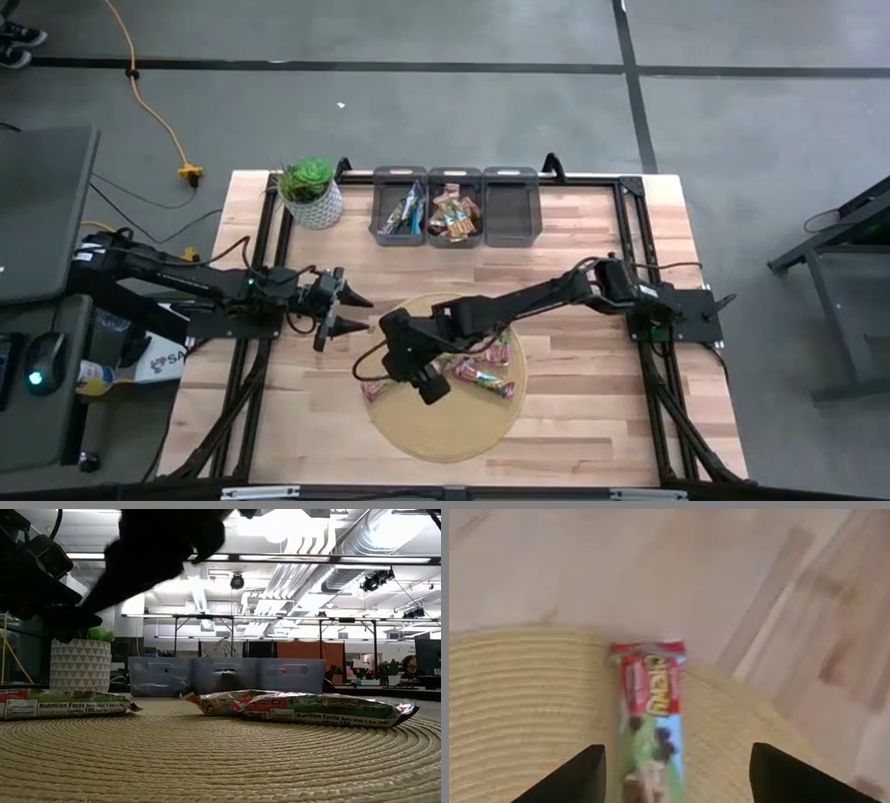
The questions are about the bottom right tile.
The gripper-frame move from the fingertips to the red-and-green granola bar located at <650, 790> is 1cm left, 5cm down and 6cm forward.
